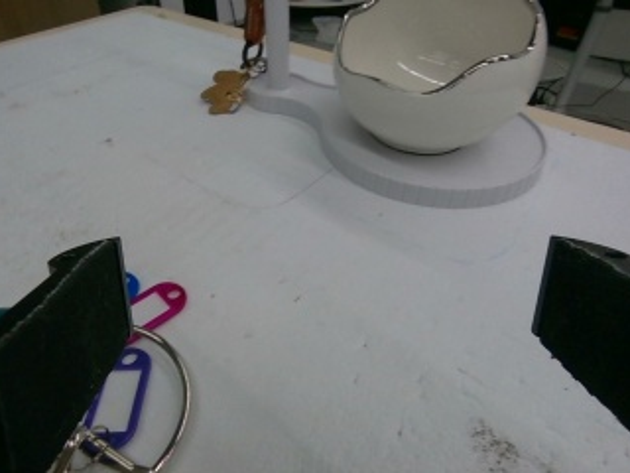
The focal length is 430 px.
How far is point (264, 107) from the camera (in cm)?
38.0
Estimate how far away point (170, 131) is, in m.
0.357
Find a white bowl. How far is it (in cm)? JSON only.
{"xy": [440, 58], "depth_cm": 32.6}
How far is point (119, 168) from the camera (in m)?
0.317
